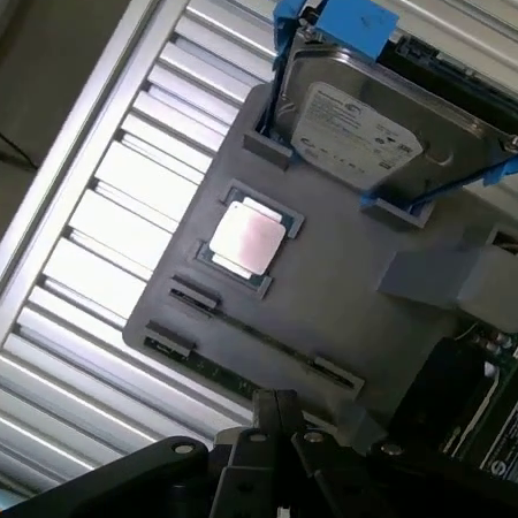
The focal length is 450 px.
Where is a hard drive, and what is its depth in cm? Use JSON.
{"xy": [406, 123], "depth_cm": 19.1}
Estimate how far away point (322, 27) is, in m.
0.16
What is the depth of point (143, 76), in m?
0.33
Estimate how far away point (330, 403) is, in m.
0.32
